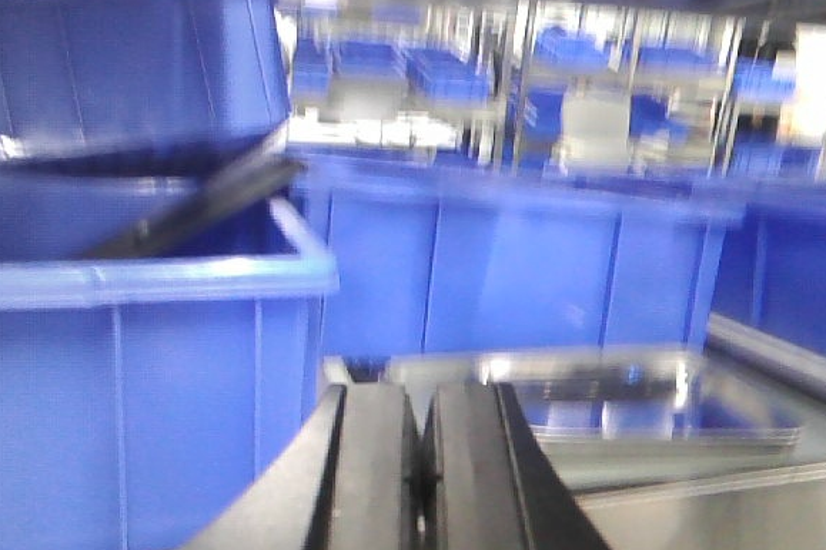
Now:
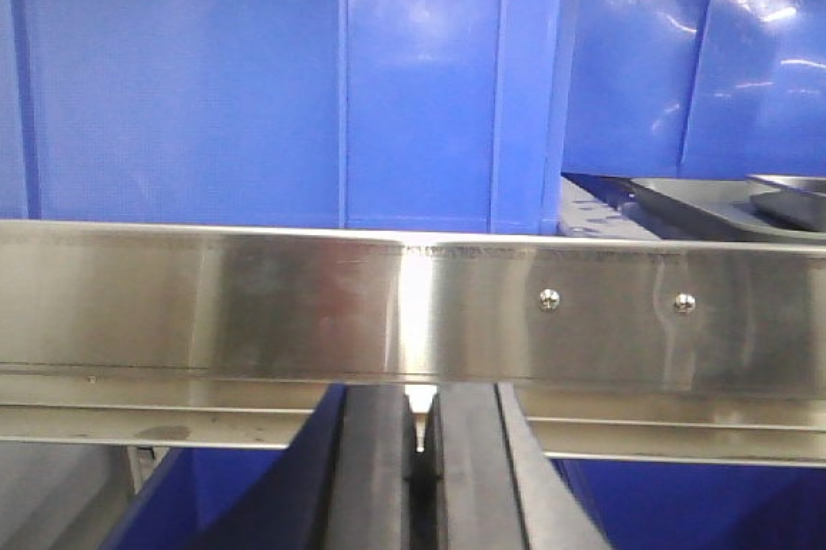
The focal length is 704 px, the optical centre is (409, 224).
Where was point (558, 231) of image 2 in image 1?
hidden
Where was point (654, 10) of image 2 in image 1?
[396, 230]
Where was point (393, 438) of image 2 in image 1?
on the gripper
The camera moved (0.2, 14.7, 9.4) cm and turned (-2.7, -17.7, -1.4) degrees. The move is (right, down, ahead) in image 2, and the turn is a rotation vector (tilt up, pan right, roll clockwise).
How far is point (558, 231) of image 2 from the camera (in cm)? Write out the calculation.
Same point in image 1: hidden, so can't triangulate
Depth ≈ 33.0 cm
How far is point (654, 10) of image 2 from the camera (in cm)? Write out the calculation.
Same point in image 1: (396, 230)
Lens distortion: small
With the camera's turn undone = (396, 230) rotated by (2.7, 17.7, 1.4) degrees = (620, 199)
Parallax in y = 199 − 10 = 189 px
Pixels from centre = 199 − 224 = -25 px
Depth = (focal length × move down − pixels from centre × move ahead) ÷ parallax = (704 × 14.7 − (-25) × 9.4) ÷ 189 = (10348.8 − (-235)) ÷ 189 = 10583.8 ÷ 189 = 56.0 cm
